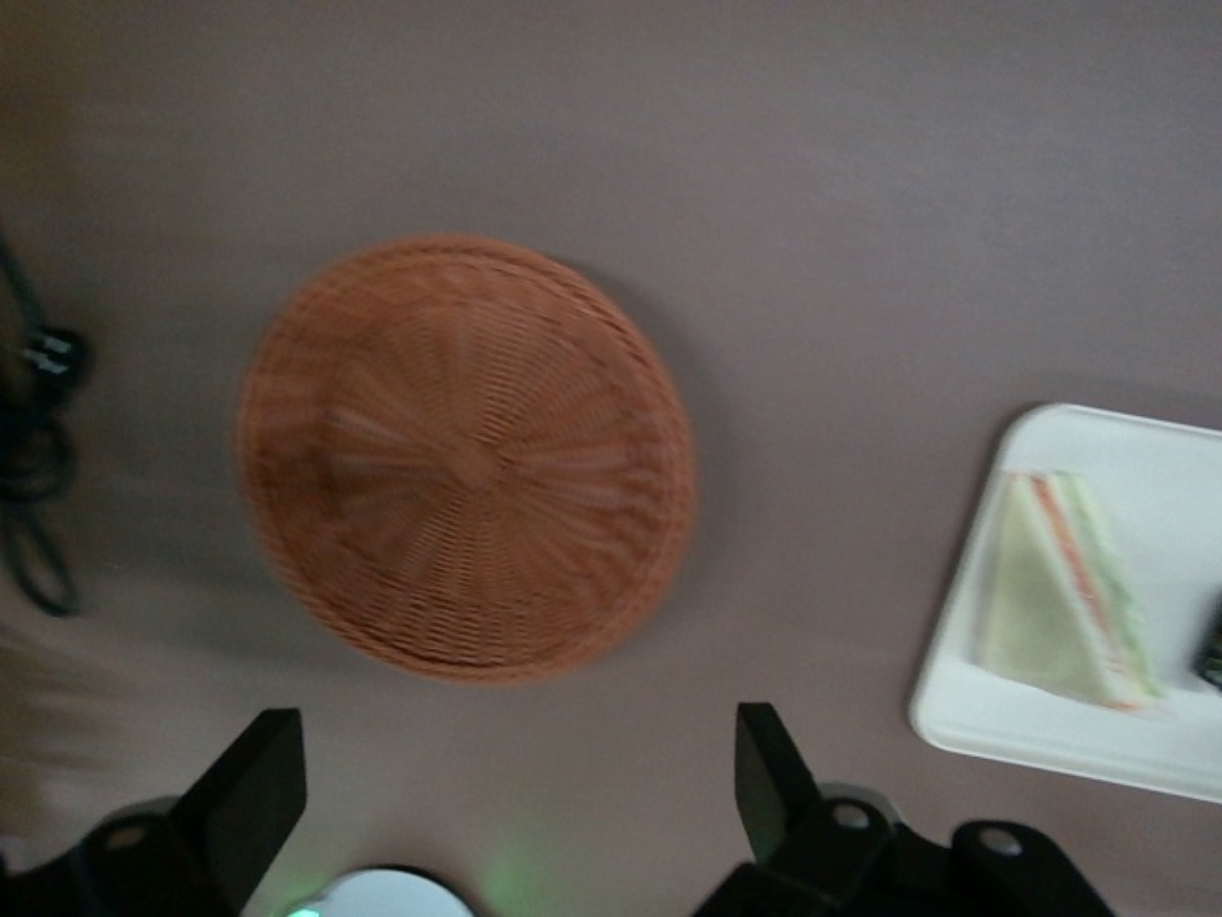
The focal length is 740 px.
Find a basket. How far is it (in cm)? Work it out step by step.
Position in the image: (464, 440)
Endpoints: (241, 459), (692, 459)
Apparent size = 692 - 241 = 451 px
Real size ~ 28.6 cm
Distance from the camera = focal length * real size / apparent size = 740 * 28.6 / 451 = 46.9 cm
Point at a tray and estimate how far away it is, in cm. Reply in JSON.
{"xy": [1152, 469], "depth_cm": 47.7}
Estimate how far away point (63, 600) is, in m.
0.583
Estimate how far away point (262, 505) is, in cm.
48.2
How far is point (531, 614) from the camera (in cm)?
51.9
